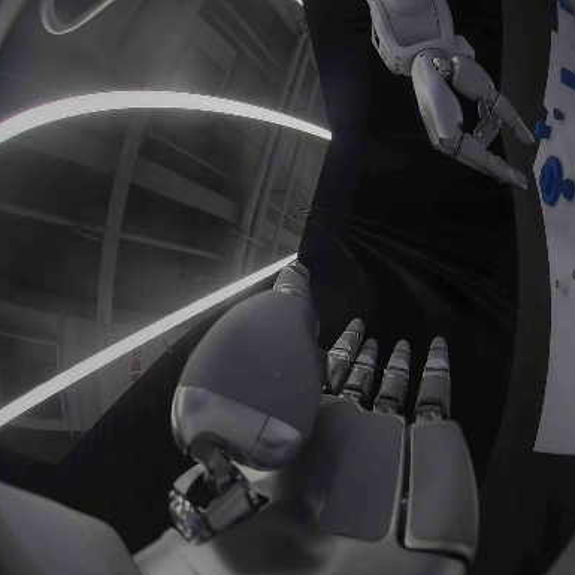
(1) Distance of the spot at pixel (169, 284) from the lens?
A) 9.54 meters B) 4.61 meters C) 19.71 meters D) 2.23 meters
Solution: D)
(2) Work out how far the spot at pixel (450, 262) is from the camera's viewpoint.
A) 1.64 meters B) 0.84 meters
Solution: B)
(3) distance camera the spot at pixel (202, 166)
A) 1.07 meters B) 2.12 meters C) 1.51 meters D) 2.98 meters
Solution: B)
(4) nearer the camera? the spot at pixel (454, 208) or the spot at pixel (217, 147)
A) the spot at pixel (217, 147) B) the spot at pixel (454, 208)
Solution: B)
(5) For this image, determine the depth of the spot at pixel (406, 193).
A) 1.07 meters B) 2.07 meters C) 4.01 meters D) 7.78 meters
Solution: A)
(6) Give the 3D distance separating the spot at pixel (312, 220) and the spot at pixel (169, 284).
A) 1.82 meters B) 2.67 meters
Solution: A)
(7) Tell me how far it is between the spot at pixel (454, 208) and the spot at pixel (202, 166).
A) 1.39 meters B) 0.79 meters C) 4.31 meters D) 2.45 meters
Solution: D)
(8) Tell me the distance between the camera and the spot at pixel (312, 220).
A) 1.48 meters B) 0.95 meters C) 2.29 meters
Solution: A)
